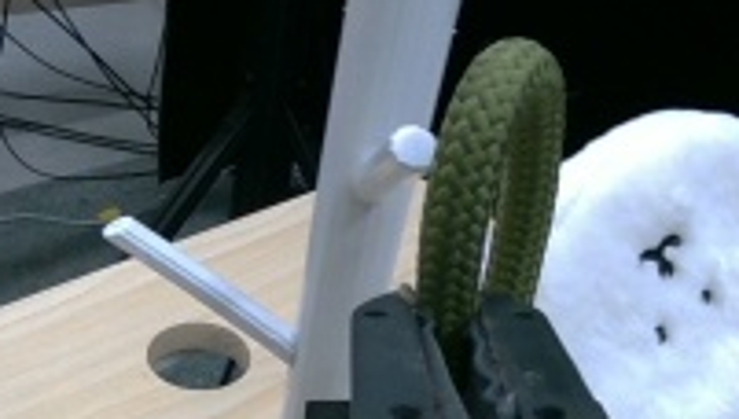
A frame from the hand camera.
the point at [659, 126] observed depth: 29 cm
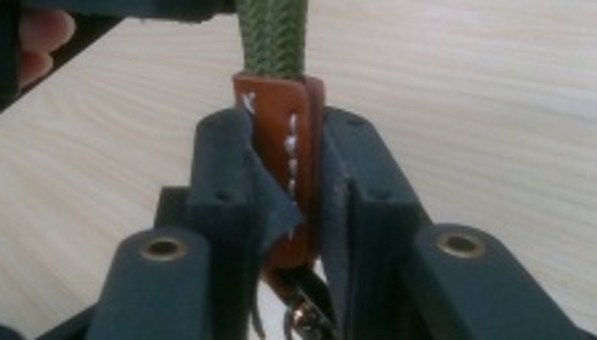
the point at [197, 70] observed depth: 43 cm
